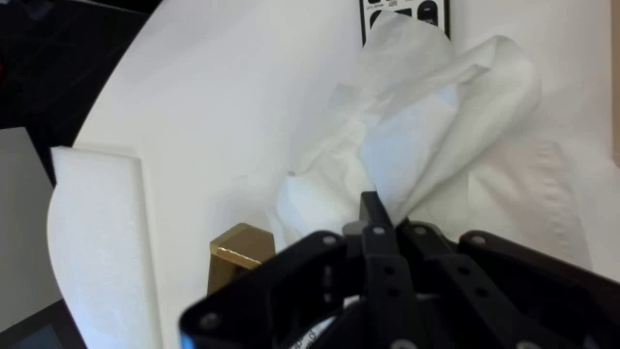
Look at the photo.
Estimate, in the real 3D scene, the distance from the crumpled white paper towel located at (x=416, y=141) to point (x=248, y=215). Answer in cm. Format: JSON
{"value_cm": 19.5}
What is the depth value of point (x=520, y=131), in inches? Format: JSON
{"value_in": 8.3}
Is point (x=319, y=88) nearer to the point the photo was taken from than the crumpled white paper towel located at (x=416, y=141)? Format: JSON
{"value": false}
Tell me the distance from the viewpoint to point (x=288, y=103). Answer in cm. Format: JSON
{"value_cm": 26.5}
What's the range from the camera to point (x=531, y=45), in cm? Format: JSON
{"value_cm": 20.0}
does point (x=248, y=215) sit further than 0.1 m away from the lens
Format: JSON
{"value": true}
